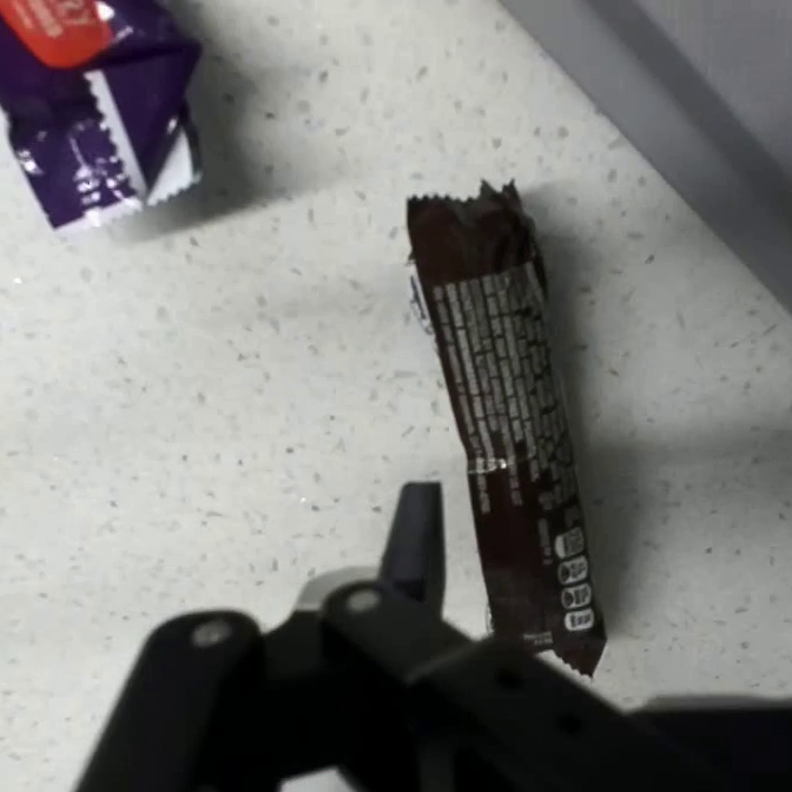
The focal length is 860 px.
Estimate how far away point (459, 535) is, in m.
0.250
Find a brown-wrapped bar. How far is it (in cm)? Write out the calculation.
Position in the image: (512, 436)
Edges: (461, 441), (567, 424)
Apparent size = sqrt((567 - 461)^2 + (441 - 424)^2) = 107 px
Physical size: about 2.6 cm
Distance = focal length * physical size / apparent size = 860 * 2.6 / 107 = 20.9 cm
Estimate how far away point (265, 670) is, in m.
0.108
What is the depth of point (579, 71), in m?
0.177
